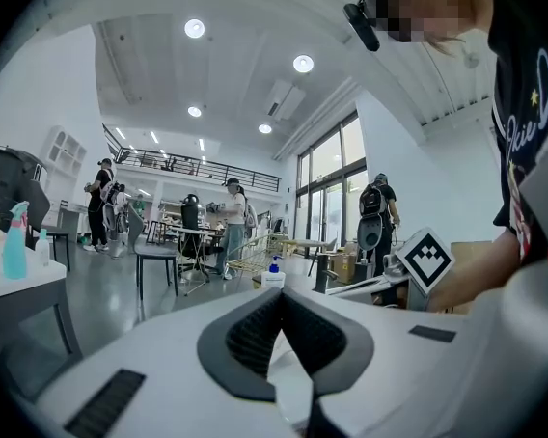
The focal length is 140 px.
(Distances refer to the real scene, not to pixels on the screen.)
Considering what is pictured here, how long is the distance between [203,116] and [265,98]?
2762 mm

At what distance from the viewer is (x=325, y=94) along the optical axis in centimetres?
359.4

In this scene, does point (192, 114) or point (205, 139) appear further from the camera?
point (205, 139)

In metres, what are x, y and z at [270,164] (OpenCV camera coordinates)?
(-0.168, -2.580, 6.563)

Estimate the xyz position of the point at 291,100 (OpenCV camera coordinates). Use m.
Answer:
(0.566, -3.867, 3.887)

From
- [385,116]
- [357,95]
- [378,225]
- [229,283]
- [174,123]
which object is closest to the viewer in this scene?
[378,225]

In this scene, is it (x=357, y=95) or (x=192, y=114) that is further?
(x=192, y=114)

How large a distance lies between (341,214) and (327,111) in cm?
325.2

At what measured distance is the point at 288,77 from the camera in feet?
10.836

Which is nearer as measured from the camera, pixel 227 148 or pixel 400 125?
pixel 400 125

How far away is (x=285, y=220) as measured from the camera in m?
5.845

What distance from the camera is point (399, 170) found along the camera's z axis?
6.584ft

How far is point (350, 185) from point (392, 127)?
1704 millimetres

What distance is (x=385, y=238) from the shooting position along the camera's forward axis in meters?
1.391

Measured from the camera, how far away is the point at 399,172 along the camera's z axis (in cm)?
200.5

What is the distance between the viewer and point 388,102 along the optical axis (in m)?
1.156

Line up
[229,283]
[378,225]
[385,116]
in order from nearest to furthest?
[378,225], [229,283], [385,116]

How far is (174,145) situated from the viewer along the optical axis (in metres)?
5.751

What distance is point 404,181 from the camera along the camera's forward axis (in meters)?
1.932

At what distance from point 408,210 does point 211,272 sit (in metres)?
3.331

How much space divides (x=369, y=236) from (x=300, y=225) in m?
3.984

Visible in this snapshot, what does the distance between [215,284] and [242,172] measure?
540.1 cm

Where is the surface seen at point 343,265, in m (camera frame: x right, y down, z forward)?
(1.168, 0.797, 2.236)
